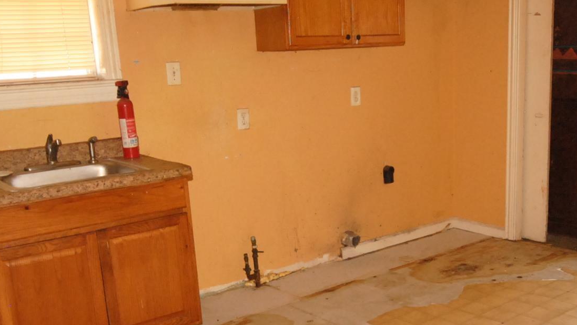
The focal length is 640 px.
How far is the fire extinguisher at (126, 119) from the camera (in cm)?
341.1
